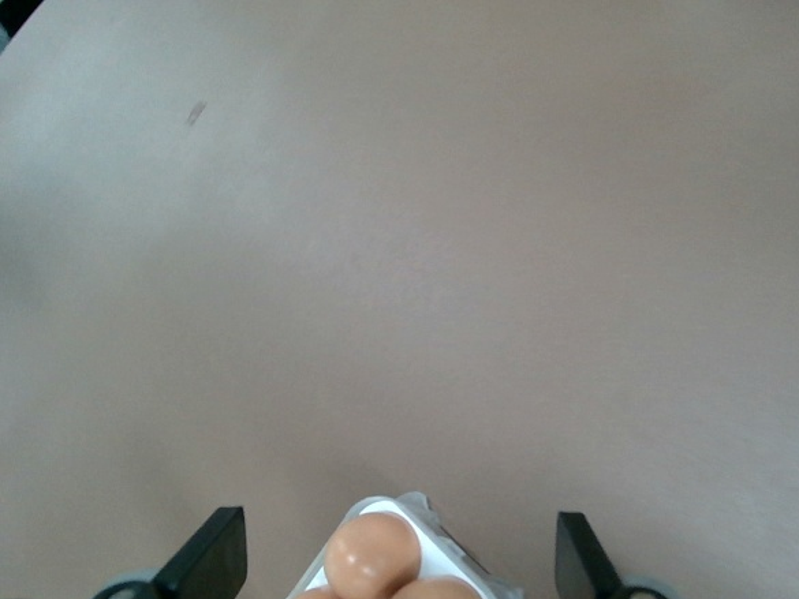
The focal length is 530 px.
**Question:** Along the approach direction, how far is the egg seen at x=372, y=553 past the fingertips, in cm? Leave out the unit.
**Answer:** 7.2

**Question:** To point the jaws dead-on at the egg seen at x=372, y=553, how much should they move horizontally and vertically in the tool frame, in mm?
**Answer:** left 20, down 52

